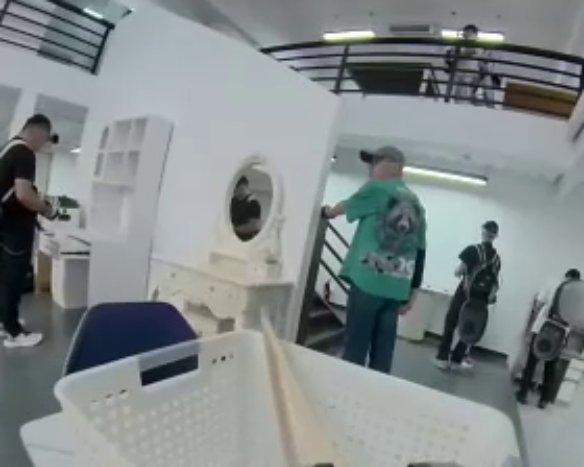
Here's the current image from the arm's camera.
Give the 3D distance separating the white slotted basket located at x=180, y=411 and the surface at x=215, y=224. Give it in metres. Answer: 2.27 m
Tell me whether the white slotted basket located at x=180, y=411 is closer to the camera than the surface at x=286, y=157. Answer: yes
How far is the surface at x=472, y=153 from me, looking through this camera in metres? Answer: 3.14 m
